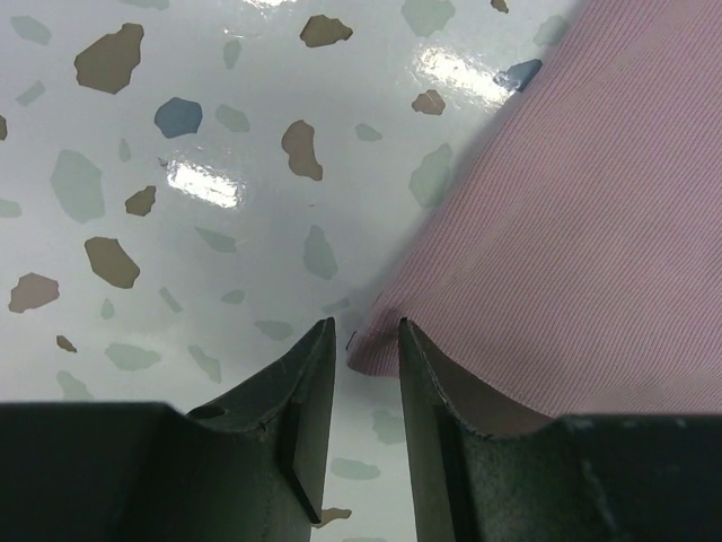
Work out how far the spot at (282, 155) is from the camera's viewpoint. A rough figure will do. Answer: 14 cm.
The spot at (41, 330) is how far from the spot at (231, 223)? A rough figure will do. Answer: 9 cm.
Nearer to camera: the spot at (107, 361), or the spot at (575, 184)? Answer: The spot at (575, 184).
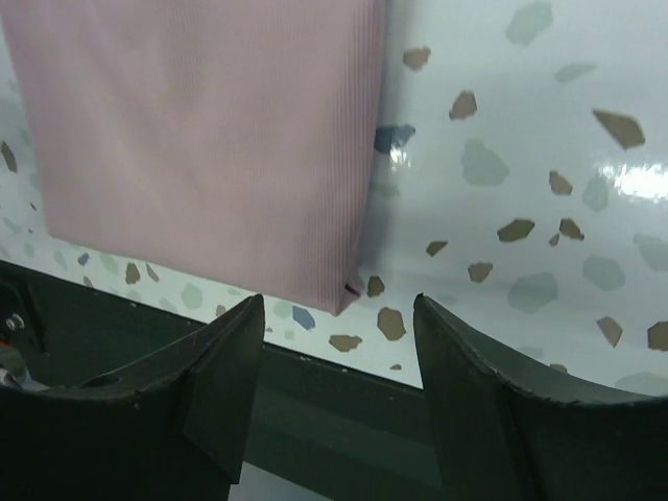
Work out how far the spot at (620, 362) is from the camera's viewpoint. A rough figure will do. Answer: 16 cm.
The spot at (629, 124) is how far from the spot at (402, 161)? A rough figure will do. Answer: 8 cm.
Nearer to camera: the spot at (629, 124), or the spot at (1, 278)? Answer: The spot at (629, 124).
